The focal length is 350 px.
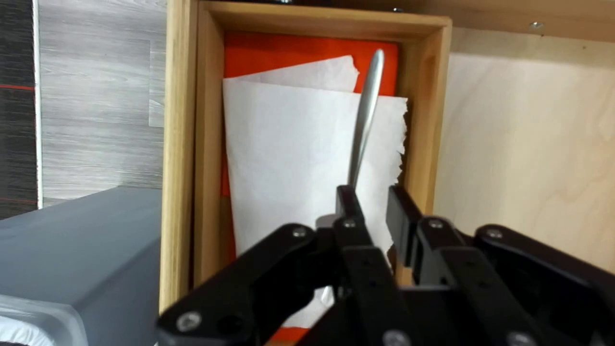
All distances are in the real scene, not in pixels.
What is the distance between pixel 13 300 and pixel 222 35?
1.099 ft

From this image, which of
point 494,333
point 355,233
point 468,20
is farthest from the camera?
point 468,20

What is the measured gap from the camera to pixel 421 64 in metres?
0.242

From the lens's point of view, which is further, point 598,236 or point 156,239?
point 156,239

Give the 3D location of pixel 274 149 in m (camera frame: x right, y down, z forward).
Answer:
(-0.026, -0.019, 0.261)

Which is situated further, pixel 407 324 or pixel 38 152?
pixel 38 152

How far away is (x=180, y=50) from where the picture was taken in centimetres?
19.5

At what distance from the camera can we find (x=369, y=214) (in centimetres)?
27.5

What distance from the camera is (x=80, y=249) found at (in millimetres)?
514

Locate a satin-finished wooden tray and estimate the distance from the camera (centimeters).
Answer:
[308,21], 22.2 centimeters

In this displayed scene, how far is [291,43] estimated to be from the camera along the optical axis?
0.843ft

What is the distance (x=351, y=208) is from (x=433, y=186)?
10.8 cm

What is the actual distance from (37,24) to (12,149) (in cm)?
34.8

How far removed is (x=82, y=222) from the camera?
2.125 feet

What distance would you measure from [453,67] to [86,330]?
0.437m

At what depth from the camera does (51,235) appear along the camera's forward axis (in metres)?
0.564

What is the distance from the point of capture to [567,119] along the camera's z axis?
0.286m

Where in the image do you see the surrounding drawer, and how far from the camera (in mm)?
[518,134], 287 mm

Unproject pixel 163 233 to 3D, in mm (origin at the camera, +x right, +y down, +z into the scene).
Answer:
(-90, 37, 216)
